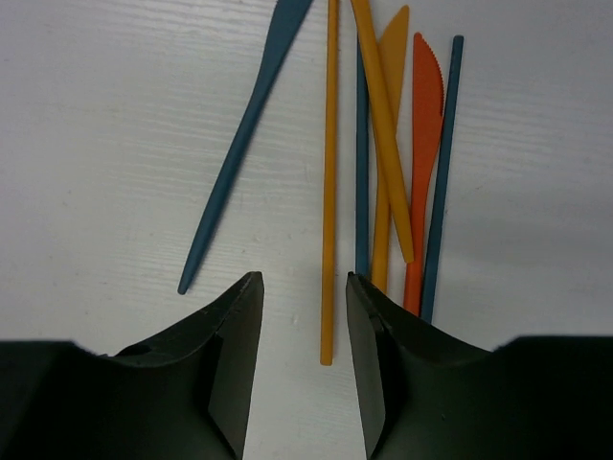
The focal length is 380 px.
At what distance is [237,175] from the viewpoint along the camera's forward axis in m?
0.19

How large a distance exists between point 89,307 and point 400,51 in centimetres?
22.0

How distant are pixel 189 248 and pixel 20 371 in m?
0.18

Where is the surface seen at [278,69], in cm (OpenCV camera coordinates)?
(-1.1, -7.3, 17.3)

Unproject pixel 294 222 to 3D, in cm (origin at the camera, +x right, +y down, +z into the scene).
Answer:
(-0.4, -0.3, 19.3)

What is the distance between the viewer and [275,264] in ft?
0.66

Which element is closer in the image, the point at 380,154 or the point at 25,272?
the point at 380,154

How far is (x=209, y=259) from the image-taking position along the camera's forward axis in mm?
205

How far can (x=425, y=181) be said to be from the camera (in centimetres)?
17.5

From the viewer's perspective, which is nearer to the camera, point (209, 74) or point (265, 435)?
point (209, 74)

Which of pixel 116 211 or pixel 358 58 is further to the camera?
pixel 116 211

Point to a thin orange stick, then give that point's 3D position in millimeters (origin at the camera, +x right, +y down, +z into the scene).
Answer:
(329, 192), at (13, -18, 183)

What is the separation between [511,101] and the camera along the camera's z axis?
16.3cm

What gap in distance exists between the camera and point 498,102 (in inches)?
6.46

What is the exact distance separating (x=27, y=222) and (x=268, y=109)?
0.16m

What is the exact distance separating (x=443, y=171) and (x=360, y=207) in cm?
4.2

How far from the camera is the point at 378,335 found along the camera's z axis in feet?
0.27

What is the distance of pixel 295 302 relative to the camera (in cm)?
20.5
